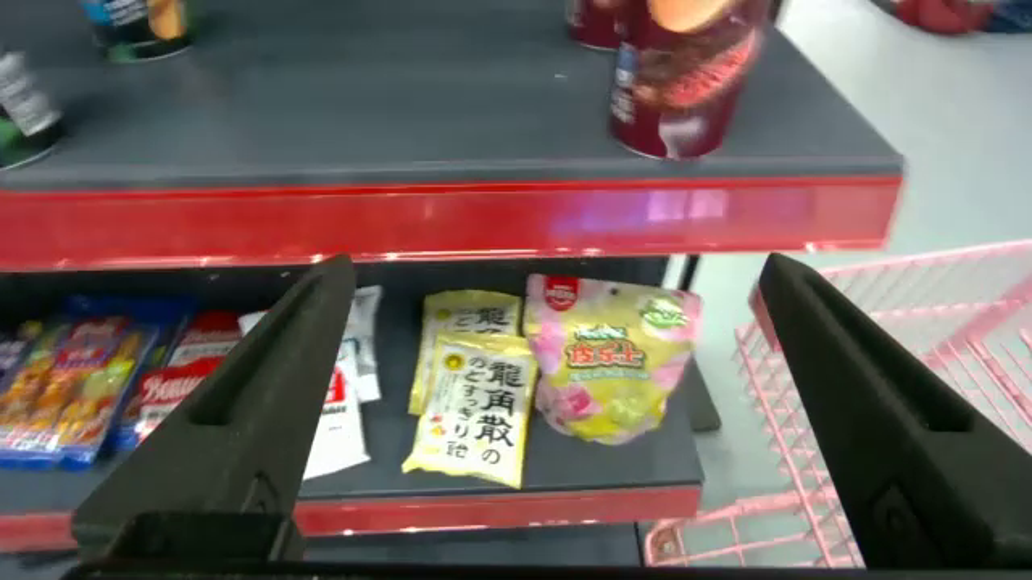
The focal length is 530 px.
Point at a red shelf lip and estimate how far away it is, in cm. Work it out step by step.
Position in the image: (213, 226)
Opposite edges: (449, 184), (451, 258)
Apparent span = sqrt((451 - 449)^2 + (258 - 184)^2) = 74 px
Actual span ≈ 3.9 cm
Depth = focal length * actual span / apparent span = 530 * 3.9 / 74 = 27.9 cm
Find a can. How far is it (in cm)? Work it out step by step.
Position in the image: (689, 47)
Opposite edges: (617, 65), (740, 83)
Apparent span = sqrt((740 - 617)^2 + (83 - 65)^2) = 124 px
Actual span ≈ 5.8 cm
Depth = focal length * actual span / apparent span = 530 * 5.8 / 124 = 24.8 cm
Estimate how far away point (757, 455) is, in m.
1.193
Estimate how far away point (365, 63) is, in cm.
37.0
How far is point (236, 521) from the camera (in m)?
0.065
